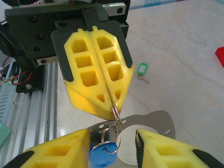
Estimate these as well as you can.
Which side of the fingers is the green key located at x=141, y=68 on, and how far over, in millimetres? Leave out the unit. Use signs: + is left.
-83
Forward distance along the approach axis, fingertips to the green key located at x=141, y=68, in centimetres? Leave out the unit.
29.3
